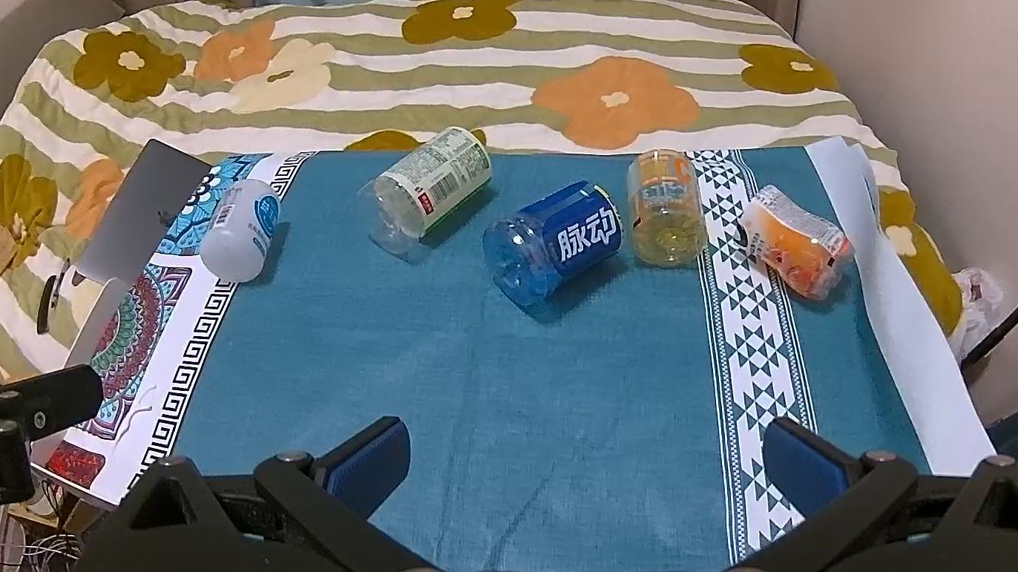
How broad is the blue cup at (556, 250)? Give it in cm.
~6.0 cm
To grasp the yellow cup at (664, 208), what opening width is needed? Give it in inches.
~2.0 in
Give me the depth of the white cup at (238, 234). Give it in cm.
~37.6 cm
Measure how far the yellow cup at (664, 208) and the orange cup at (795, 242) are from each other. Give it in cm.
~10.0 cm
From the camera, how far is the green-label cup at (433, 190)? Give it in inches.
~16.2 in
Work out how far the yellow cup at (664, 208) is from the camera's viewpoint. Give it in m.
~0.393 m
